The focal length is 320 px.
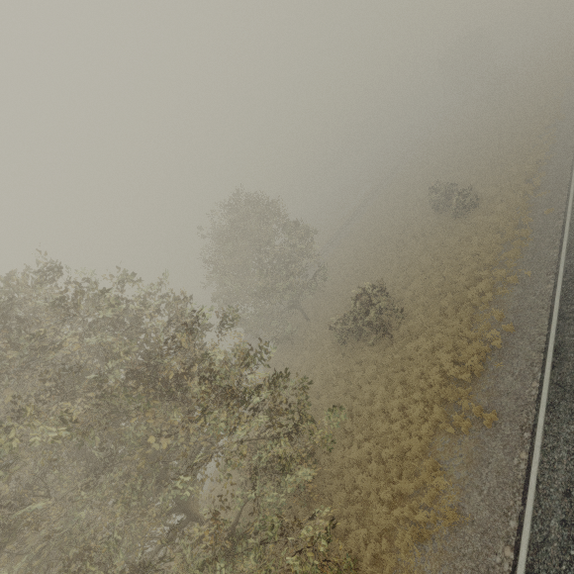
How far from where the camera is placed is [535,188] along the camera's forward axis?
23248 mm

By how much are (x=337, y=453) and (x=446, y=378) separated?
254 inches

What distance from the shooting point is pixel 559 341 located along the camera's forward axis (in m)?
12.6

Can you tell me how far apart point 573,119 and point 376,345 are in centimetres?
2800

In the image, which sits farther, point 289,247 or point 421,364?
point 289,247

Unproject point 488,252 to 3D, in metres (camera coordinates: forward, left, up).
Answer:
(20.83, -13.24, 2.24)

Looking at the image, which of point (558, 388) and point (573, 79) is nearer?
point (558, 388)

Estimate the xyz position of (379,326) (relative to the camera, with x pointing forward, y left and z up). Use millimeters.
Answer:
(20062, -5869, -2483)

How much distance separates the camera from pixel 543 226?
19.3m

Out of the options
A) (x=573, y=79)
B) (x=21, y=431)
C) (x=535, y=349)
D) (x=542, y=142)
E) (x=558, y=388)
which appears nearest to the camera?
(x=21, y=431)

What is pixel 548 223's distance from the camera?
19.2m

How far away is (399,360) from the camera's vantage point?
58.7ft

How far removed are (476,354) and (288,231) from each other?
659 inches

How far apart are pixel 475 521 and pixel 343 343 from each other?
46.2 feet

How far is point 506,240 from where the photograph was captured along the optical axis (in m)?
20.6

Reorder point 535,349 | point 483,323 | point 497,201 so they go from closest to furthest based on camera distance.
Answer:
point 535,349 < point 483,323 < point 497,201

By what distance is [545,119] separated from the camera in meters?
31.6

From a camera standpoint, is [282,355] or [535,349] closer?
[535,349]

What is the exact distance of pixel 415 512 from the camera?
11385 mm

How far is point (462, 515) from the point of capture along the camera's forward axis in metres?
10.4
